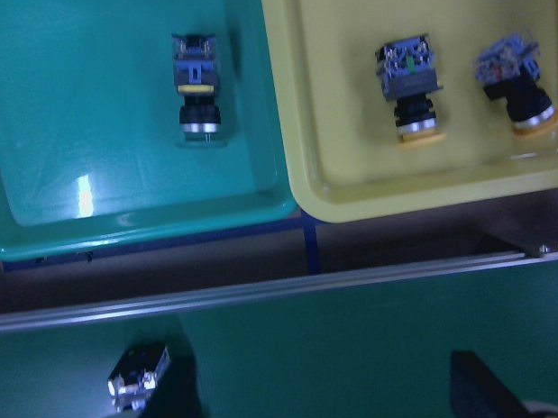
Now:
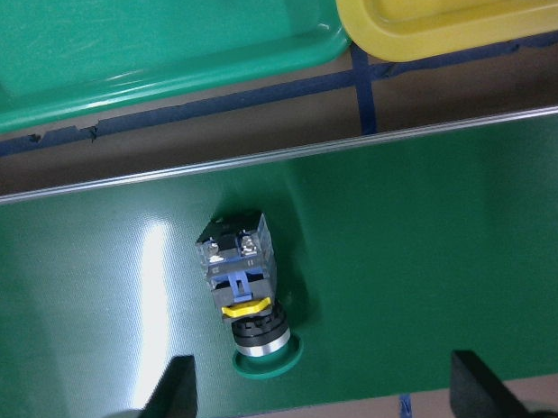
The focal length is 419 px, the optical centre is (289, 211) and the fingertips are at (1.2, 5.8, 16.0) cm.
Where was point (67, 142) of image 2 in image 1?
[66, 262]
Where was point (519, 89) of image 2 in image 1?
[425, 236]
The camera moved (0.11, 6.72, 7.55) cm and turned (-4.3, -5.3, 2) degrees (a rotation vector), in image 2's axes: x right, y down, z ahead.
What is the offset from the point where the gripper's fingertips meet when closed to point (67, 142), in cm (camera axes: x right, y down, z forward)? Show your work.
Match in image 1: (66, 262)
Lens distortion: small
With the camera's turn undone = (66, 262) rotated by (4.3, 5.3, -2) degrees = (116, 236)
Disparity in y = 236 - 142 = 94 px
Pixels from centre = 236 - 211 = 25 px
Depth = (focal length * move down - pixels from centre * move ahead) / disparity = (419 * 6.72 - 25 * 7.55) / 94 = (2815.68 - 188.75) / 94 = 2626.93 / 94 = 27.9 cm
Right of the camera = (x - centre x) * depth / focal length = (67 - 289) * 27.9 / 419 = -14.8 cm
Down from the camera = (y - centre y) * depth / focal length = (142 - 211) * 27.9 / 419 = -4.6 cm
Offset = (right, down, depth) - fingertips = (-14.8, -4.6, 27.9) - (1.2, 5.8, 16.0) = (-16.0, -10.4, 11.9) cm
Between the fingers? no
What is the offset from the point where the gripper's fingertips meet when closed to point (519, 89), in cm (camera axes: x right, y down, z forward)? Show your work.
Match in image 1: (425, 236)
Lens distortion: small
With the camera's turn undone = (425, 236) rotated by (4.3, 5.3, -2) degrees = (469, 199)
Disparity in y = 199 - 89 = 110 px
Pixels from centre = 199 - 211 = -12 px
Depth = (focal length * move down - pixels from centre * move ahead) / disparity = (419 * 6.72 - (-12) * 7.55) / 110 = (2815.68 - (-90.6)) / 110 = 2906.28 / 110 = 26.4 cm
Right of the camera = (x - centre x) * depth / focal length = (519 - 289) * 26.4 / 419 = 14.5 cm
Down from the camera = (y - centre y) * depth / focal length = (89 - 211) * 26.4 / 419 = -7.7 cm
Offset = (right, down, depth) - fingertips = (14.5, -7.7, 26.4) - (1.2, 5.8, 16.0) = (13.3, -13.5, 10.4) cm
Between the fingers? no
